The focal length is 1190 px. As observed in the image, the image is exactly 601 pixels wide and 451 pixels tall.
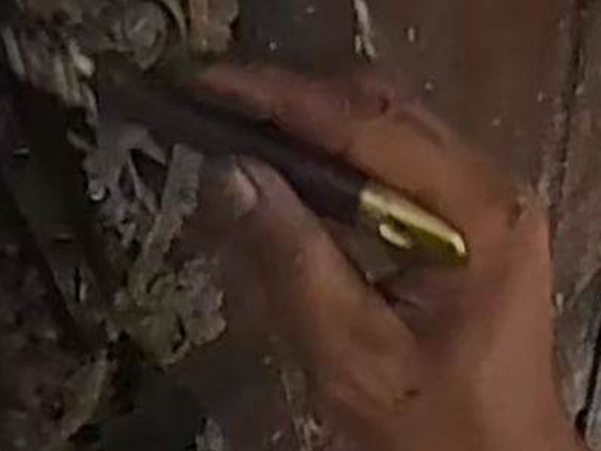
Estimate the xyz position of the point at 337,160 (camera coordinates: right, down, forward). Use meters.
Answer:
(0.009, -0.016, 0.305)

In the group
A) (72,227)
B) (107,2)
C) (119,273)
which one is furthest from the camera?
(119,273)

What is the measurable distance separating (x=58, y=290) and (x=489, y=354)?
0.802ft

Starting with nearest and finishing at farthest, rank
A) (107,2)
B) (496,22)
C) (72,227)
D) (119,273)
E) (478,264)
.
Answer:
(478,264) → (107,2) → (72,227) → (119,273) → (496,22)

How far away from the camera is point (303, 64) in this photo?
0.716m

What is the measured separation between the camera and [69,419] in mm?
534

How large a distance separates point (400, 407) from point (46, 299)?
0.227m

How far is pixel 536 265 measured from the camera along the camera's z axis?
1.033 ft

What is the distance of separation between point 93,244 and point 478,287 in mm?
270

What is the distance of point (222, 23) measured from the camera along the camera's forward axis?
50.0 cm

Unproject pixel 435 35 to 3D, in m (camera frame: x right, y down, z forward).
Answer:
(0.089, -0.124, 0.788)

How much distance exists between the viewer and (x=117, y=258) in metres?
0.558

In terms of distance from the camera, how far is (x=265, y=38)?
67.8cm

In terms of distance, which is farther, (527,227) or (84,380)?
(84,380)

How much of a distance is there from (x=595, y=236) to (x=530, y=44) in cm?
37.5

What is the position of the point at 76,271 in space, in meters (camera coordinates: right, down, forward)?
(-0.097, 0.020, 0.520)

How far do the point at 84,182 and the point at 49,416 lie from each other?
104mm

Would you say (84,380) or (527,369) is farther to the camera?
(84,380)

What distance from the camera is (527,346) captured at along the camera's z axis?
32.5cm

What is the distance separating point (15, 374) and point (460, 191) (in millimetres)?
243

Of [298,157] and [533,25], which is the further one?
[533,25]

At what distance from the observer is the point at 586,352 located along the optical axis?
53.54 inches

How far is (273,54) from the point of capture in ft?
2.270
